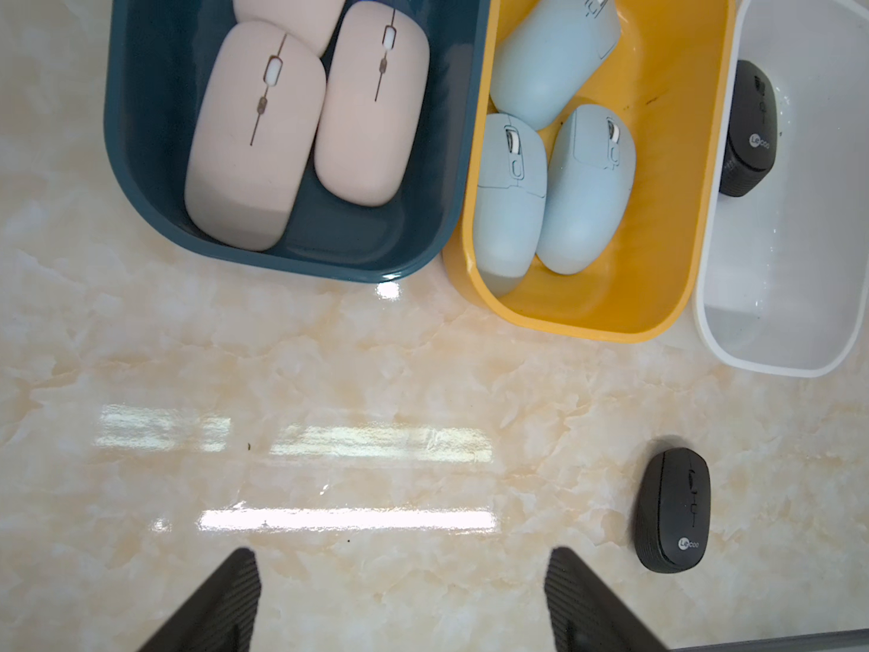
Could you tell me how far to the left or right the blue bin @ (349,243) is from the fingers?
0.037m to the left

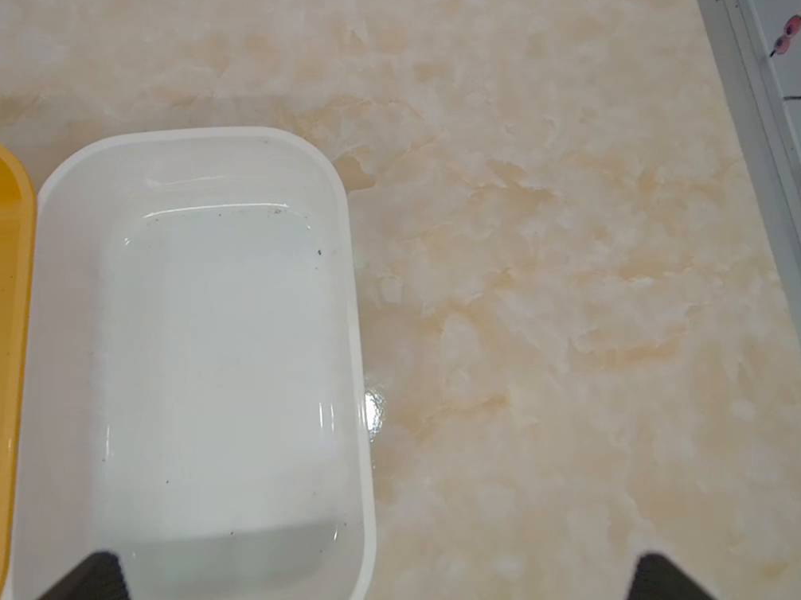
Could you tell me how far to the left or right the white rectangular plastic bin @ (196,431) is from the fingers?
0.108m to the left

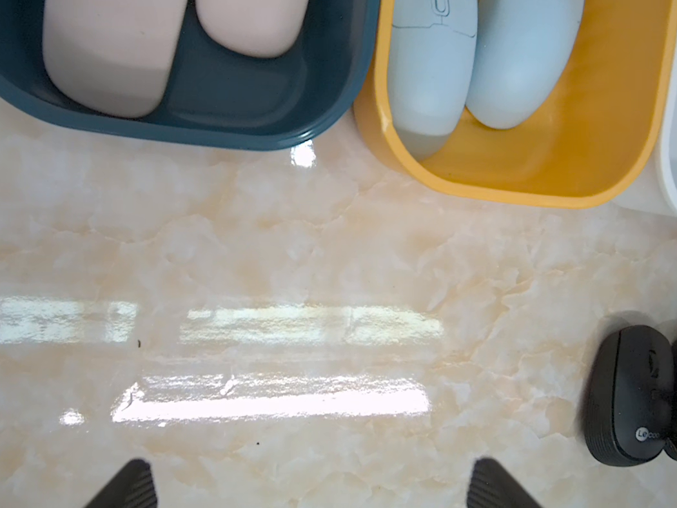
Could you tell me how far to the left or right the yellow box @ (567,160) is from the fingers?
0.157m to the right

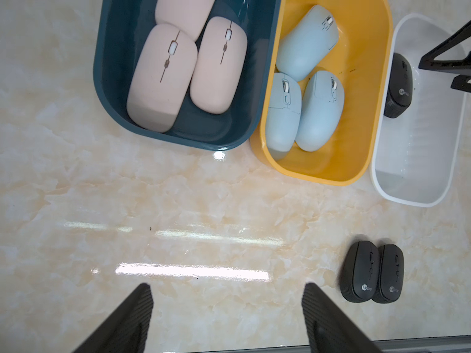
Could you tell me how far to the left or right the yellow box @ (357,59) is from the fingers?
0.193m to the right

